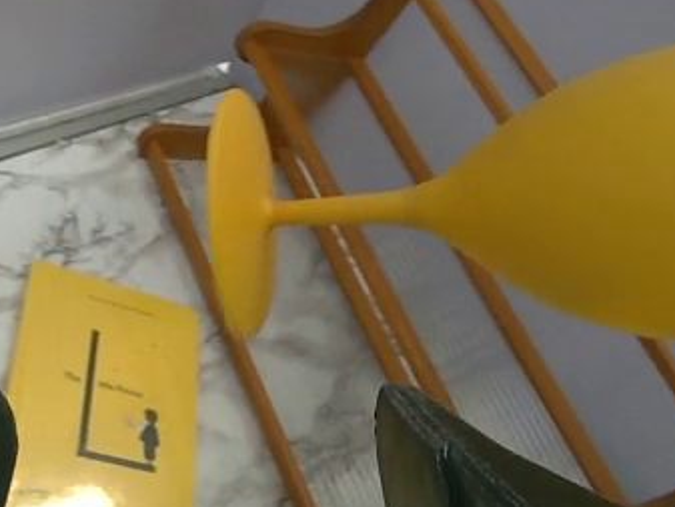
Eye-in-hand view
1. Give me the range from the camera to pixel (491, 295). Measure in mm.
672
2. Give me the range from the camera to pixel (167, 429). Measure in mm.
583
3. Give me the range from the camera to pixel (187, 321). Measure in mm.
661
4. Give me the range from the camera to pixel (21, 55). Measure in mm.
639
5. Give me the range from the camera to pixel (253, 79). Measure in mm.
952
